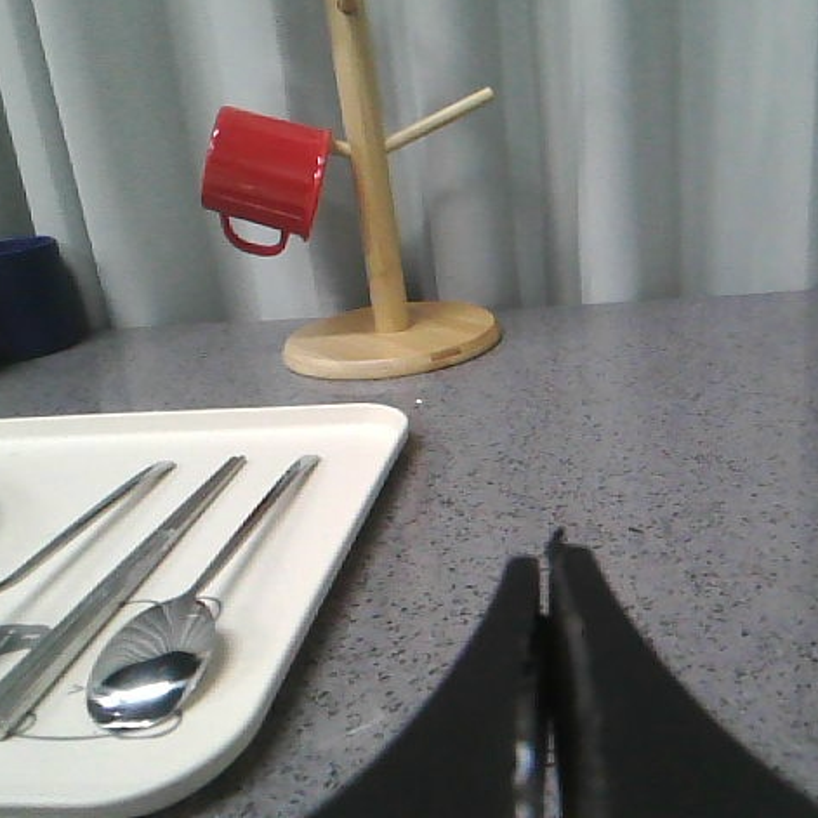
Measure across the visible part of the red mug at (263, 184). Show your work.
Physical span ≈ 6.6 cm
Edge pixels: (204, 171), (318, 197)
Span in the image = √((318 - 204)² + (197 - 171)²) = 117 px
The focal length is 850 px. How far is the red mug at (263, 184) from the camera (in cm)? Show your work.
Distance from the camera = focal length × physical span / span in the image = 850 × 6.6 / 117 = 47.9 cm
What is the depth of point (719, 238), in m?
0.658
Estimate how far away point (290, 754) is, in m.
0.242
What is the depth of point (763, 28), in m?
0.599
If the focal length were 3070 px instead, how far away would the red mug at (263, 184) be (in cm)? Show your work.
Distance from the camera = focal length × physical span / span in the image = 3070 × 6.6 / 117 = 173.2 cm
